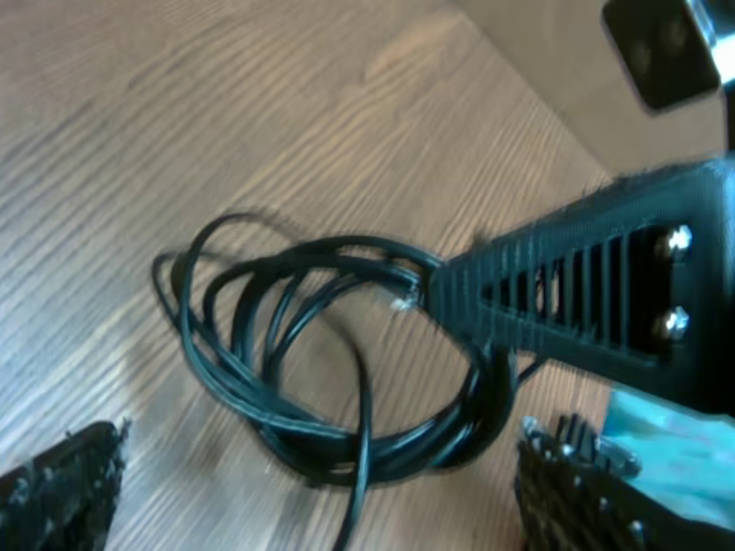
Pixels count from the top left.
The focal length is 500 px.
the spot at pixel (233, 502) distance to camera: 30.4 centimetres.
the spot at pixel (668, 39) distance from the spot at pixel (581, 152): 61.9 centimetres.
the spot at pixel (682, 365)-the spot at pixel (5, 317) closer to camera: The spot at pixel (682, 365).
